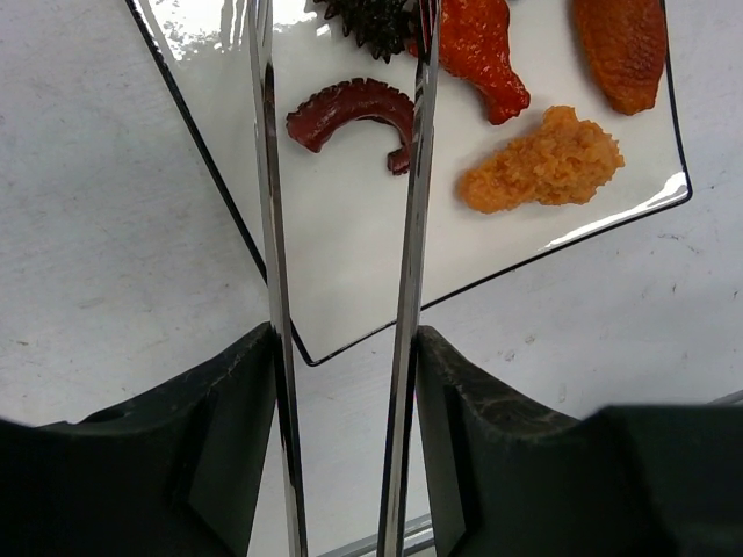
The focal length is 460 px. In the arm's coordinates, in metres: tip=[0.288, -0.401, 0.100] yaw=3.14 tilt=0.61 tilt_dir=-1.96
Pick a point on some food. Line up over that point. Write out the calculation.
Food: at (622, 34)
Spot straight below the gripper: (313, 270)
Error right in the picture ≈ 0.136 m
Error up in the picture ≈ 0.102 m
Picture right, in the arm's axes = (cos(yaw), sin(yaw)) = (cos(3.14), sin(3.14)) = (-1.000, 0.002)
Picture up, in the arm's axes = (-sin(yaw), cos(yaw)) = (-0.002, -1.000)
Move = error right · picture right + error up · picture up = 0.136 · (-1.000, 0.002) + 0.102 · (-0.002, -1.000) = (-0.136, -0.102) m
Goal = tip + move = (0.288, -0.401) + (-0.136, -0.102) = (0.152, -0.503) m
Distance to move = √((-0.136)² + (-0.102)²) = 0.170 m
Lined up before moving (within 0.02 m)? 0.170 ≥ 0.02, so no
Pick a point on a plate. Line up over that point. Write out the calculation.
Plate: at (344, 202)
Spot straight below the gripper: (313, 270)
Error right in the picture ≈ 0.015 m
Error up in the picture ≈ 0.031 m
Picture right, in the arm's axes = (cos(yaw), sin(yaw)) = (cos(3.14), sin(3.14)) = (-1.000, 0.002)
Picture up, in the arm's axes = (-sin(yaw), cos(yaw)) = (-0.002, -1.000)
Move = error right · picture right + error up · picture up = 0.015 · (-1.000, 0.002) + 0.031 · (-0.002, -1.000) = (-0.015, -0.031) m
Goal = tip + move = (0.288, -0.401) + (-0.015, -0.031) = (0.273, -0.432) m
Distance to move = √((-0.015)² + (-0.031)²) = 0.034 m
Lined up before moving (within 0.02 m)? 0.034 ≥ 0.02, so no
